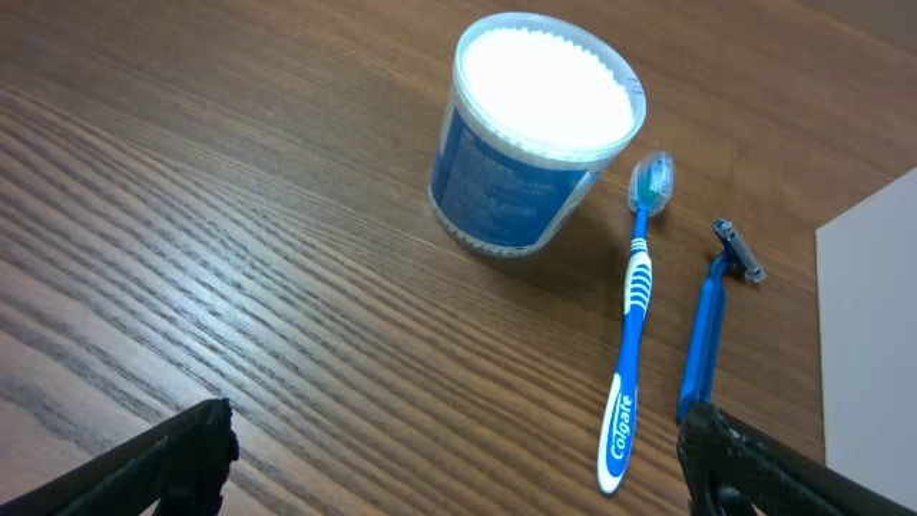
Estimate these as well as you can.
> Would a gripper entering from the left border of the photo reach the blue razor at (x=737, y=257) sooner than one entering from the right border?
no
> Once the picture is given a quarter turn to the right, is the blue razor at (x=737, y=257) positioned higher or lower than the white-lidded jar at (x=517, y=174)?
lower
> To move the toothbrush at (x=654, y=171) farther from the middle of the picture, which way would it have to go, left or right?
right
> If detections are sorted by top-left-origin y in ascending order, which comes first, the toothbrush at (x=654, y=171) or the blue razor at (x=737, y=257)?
the toothbrush
